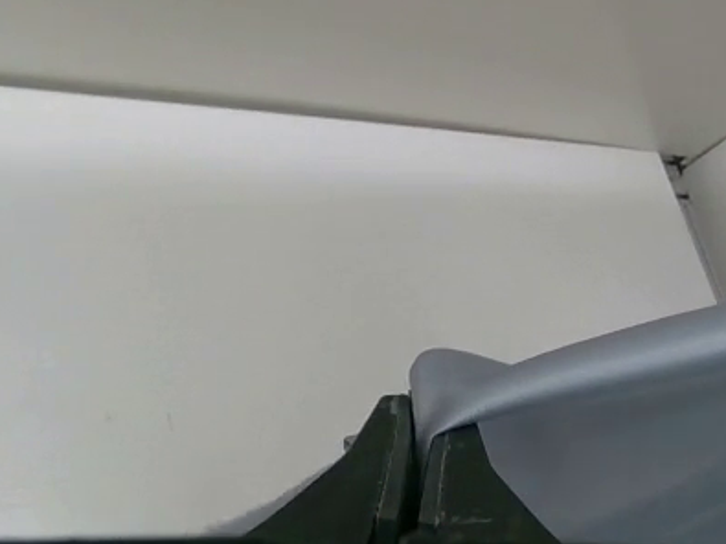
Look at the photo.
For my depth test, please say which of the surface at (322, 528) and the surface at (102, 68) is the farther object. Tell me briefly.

That's the surface at (102, 68).

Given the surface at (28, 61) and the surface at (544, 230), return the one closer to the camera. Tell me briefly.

Closer: the surface at (28, 61)

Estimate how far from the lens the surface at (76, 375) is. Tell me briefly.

583 millimeters, roughly.

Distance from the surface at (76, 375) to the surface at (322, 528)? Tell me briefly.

Close to 548 millimeters.

